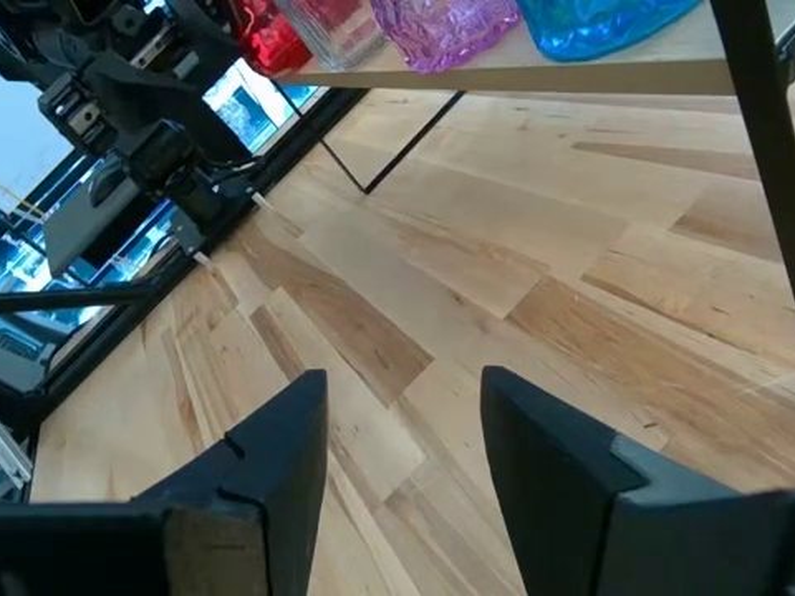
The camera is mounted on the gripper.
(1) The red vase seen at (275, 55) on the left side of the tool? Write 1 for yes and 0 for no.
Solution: 1
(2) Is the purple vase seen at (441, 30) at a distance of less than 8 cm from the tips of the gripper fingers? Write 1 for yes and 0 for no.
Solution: 0
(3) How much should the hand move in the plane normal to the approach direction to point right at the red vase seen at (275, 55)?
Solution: Move the gripper 2.8 in left and 3.3 in up.
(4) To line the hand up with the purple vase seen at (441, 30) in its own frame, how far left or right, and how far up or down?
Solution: Move 0.9 in right and 3.2 in up.
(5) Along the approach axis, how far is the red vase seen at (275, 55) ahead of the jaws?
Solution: Close to 13.4 in.
